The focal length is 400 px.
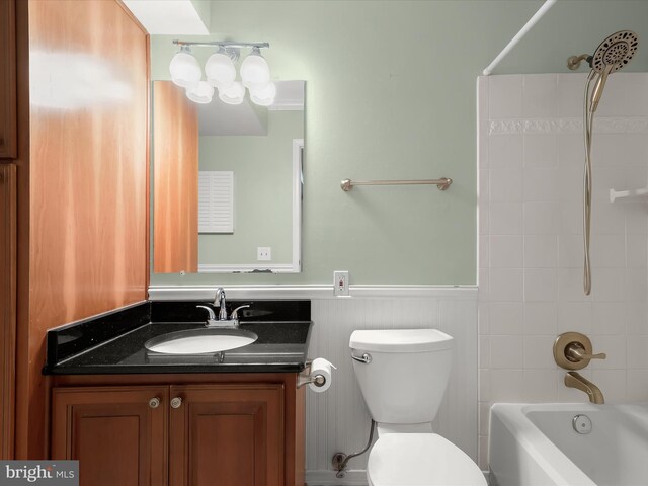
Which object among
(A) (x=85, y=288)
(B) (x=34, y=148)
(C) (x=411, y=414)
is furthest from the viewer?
(C) (x=411, y=414)

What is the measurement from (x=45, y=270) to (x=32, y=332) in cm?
18

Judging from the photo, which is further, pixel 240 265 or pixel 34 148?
pixel 240 265

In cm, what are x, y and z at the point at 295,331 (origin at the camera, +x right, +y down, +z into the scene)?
(-12, 36, 160)

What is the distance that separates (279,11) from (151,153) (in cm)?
88

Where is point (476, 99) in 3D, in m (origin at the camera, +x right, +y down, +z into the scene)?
(0.70, -0.66, 1.81)

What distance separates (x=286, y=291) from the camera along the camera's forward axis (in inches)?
71.0

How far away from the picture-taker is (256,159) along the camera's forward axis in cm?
178

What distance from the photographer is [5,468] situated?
108cm

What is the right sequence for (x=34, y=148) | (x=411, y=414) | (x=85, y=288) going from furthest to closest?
(x=411, y=414) → (x=85, y=288) → (x=34, y=148)

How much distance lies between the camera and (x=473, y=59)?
181cm

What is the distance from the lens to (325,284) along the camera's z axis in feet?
6.01

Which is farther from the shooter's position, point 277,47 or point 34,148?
point 277,47

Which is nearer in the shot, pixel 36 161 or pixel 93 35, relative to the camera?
pixel 36 161

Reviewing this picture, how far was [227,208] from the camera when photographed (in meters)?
1.79

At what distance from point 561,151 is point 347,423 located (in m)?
1.57

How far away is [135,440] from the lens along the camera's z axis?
115cm

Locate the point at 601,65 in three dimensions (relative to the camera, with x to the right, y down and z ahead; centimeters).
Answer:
(111, -71, 159)

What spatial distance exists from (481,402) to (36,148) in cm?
194

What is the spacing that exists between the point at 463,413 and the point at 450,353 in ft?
1.35

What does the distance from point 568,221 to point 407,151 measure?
785mm

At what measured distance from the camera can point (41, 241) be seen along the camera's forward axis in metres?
1.13

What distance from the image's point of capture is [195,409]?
117 cm
